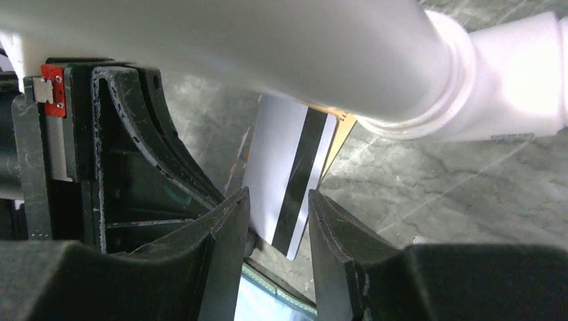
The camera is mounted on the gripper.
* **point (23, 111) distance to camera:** 4.4 inches
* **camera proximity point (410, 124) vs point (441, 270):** point (441, 270)
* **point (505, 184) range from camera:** 4.0 inches
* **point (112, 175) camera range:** 5.5 inches
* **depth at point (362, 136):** 5.3 inches
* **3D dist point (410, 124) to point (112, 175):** 5.3 inches
